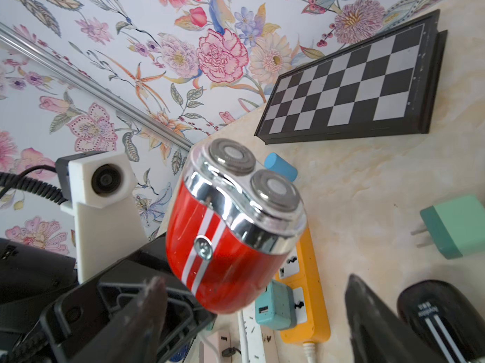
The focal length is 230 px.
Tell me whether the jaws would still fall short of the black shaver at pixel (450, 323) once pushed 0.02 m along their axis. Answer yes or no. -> Yes.
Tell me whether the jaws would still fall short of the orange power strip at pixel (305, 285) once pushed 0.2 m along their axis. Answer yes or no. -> No.
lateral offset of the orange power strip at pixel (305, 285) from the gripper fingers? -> 5.9 cm right.
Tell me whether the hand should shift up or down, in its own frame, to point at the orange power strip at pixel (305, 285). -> Down.
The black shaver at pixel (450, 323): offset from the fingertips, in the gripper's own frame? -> 14.9 cm right, 9.8 cm down, 4.7 cm forward.
